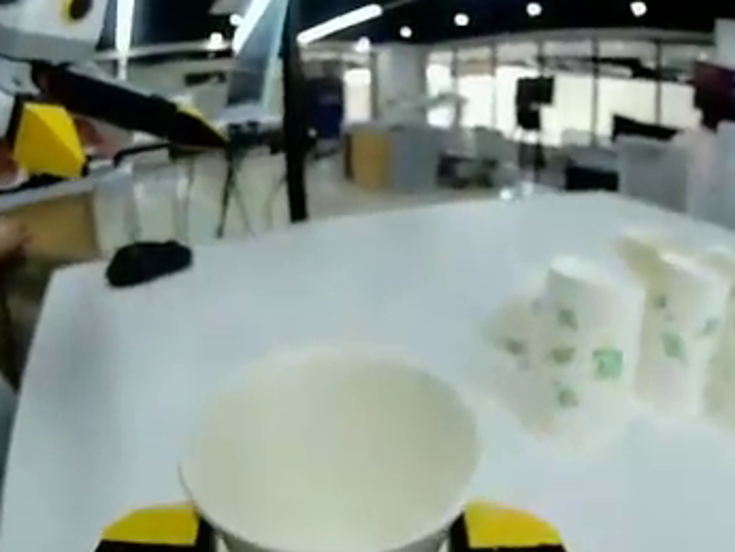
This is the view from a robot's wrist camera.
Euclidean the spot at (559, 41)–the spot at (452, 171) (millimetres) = 2263
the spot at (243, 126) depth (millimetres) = 532
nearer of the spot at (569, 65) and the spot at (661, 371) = spot at (661, 371)
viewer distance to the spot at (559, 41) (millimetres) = 4758
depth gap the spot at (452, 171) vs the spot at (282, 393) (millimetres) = 5171
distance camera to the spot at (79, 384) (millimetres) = 240
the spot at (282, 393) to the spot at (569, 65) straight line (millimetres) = 5952
